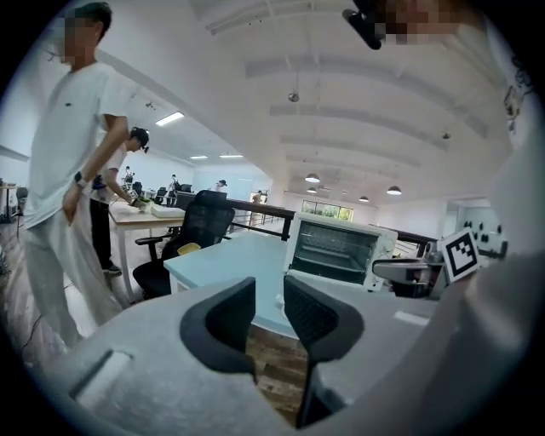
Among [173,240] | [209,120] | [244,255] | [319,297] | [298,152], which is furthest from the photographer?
[298,152]

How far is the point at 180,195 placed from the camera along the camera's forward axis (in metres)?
1.50

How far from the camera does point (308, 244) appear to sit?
711 mm

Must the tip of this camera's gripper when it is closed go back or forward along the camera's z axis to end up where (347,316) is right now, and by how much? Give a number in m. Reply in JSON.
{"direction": "back", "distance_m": 0.063}

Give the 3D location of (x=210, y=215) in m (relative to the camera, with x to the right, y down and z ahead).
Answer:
(-0.549, 0.006, 1.112)

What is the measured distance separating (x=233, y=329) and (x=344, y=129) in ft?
14.16

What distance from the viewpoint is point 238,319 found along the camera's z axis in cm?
7.1

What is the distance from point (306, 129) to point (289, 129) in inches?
20.54

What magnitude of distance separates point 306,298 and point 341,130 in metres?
4.32

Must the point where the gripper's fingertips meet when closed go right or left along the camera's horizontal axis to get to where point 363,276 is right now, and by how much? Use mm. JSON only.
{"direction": "right", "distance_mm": 370}

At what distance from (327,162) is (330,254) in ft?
16.60

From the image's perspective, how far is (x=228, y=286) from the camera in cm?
8.0

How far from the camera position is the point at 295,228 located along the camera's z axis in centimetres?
49.0

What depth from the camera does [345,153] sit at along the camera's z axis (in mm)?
3904

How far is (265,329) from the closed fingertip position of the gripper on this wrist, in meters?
0.31

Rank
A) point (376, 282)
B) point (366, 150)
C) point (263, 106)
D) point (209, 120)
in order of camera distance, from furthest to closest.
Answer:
point (366, 150) → point (263, 106) → point (209, 120) → point (376, 282)

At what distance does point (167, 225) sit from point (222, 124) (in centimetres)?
194.4

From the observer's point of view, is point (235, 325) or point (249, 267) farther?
point (249, 267)

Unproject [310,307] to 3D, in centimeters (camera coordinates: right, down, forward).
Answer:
(2.4, 5.7, 6.7)

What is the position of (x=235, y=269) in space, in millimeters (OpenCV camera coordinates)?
(-144, 222, 490)

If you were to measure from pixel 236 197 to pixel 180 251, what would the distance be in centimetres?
451.1

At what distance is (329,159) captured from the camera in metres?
4.53

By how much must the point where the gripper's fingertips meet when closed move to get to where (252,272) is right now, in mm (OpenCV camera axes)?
(-82, 179, 385)

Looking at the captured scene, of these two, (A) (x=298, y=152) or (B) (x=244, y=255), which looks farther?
(A) (x=298, y=152)

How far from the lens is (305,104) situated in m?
2.47

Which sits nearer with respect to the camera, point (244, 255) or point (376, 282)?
point (376, 282)

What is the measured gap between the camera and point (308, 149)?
422.1 cm
